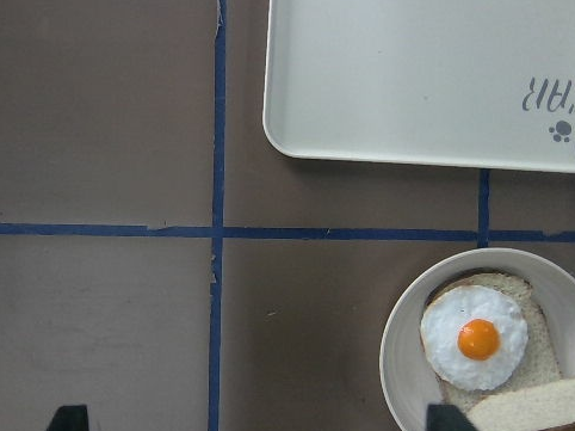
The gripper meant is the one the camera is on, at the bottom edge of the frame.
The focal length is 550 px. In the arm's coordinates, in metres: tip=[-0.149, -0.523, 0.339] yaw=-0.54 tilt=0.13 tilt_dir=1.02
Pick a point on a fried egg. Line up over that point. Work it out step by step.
Fried egg: pixel (473, 326)
Going straight down, the gripper lands at: (227, 291)
Offset right in the picture: about 0.209 m
Offset up in the picture: about -0.032 m
Picture right, in the arm's axes = (cos(yaw), sin(yaw)) = (cos(-0.54), sin(-0.54)) = (0.858, -0.514)
Picture up, in the arm's axes = (-sin(yaw), cos(yaw)) = (0.514, 0.858)
Move = offset right * picture right + offset up * picture up = 0.209 * (0.858, -0.514) + (-0.032) * (0.514, 0.858) = (0.163, -0.135) m
New position = tip + move = (-0.149, -0.523) + (0.163, -0.135) = (0.014, -0.658) m
Distance to move = sqrt(0.163^2 + (-0.135)^2) = 0.212 m
Lined up to begin with (within 0.02 m)? 0.212 >= 0.02, so no
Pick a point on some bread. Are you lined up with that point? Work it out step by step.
Bread: pixel (538, 367)
Going straight down, the gripper lands at: (227, 291)
Offset right in the picture: about 0.271 m
Offset up in the picture: about -0.072 m
Picture right, in the arm's axes = (cos(yaw), sin(yaw)) = (cos(-0.54), sin(-0.54)) = (0.858, -0.514)
Picture up, in the arm's axes = (-sin(yaw), cos(yaw)) = (0.514, 0.858)
Move = offset right * picture right + offset up * picture up = 0.271 * (0.858, -0.514) + (-0.072) * (0.514, 0.858) = (0.196, -0.201) m
New position = tip + move = (-0.149, -0.523) + (0.196, -0.201) = (0.047, -0.724) m
Distance to move = sqrt(0.196^2 + (-0.201)^2) = 0.281 m
Lined up (within 0.02 m)? 0.281 >= 0.02, so no
